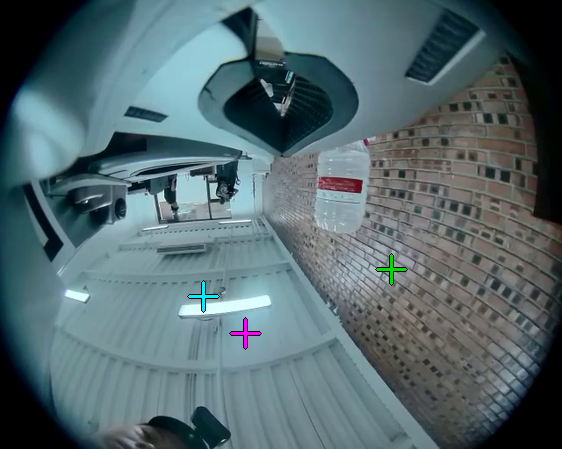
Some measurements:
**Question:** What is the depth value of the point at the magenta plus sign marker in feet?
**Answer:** 4.7

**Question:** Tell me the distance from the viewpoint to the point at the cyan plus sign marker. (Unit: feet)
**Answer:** 6.3

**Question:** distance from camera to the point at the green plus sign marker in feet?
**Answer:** 2.2

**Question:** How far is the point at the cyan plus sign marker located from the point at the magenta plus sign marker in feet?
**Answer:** 3.3

